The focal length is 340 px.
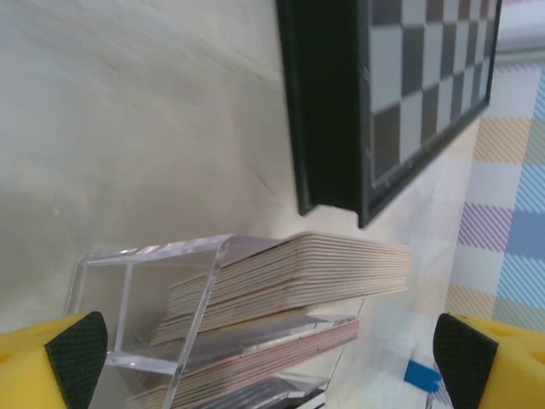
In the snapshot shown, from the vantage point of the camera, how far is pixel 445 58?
253 millimetres

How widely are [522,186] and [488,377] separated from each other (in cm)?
72.0

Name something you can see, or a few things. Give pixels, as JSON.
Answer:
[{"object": "clear tray", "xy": [128, 290]}]

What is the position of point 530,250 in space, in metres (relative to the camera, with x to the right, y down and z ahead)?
(0.498, 0.086, 0.628)

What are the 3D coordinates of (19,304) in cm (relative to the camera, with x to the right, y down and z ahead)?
(-7.6, 3.0, 10.1)

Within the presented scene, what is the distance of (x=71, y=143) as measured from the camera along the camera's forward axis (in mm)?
105

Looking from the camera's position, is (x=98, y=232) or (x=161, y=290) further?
(x=161, y=290)

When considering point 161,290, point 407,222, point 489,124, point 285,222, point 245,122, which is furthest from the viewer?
point 489,124

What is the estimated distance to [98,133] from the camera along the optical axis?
4.35 inches

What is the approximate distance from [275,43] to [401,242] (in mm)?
283

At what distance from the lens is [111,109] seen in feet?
0.369

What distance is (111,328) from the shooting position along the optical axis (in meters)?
0.125

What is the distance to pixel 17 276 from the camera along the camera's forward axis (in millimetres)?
100

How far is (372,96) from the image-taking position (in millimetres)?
169

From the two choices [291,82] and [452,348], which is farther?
[291,82]

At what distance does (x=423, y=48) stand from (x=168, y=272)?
20.6 centimetres

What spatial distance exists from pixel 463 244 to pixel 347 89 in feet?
2.190

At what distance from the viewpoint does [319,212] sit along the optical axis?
0.745 ft
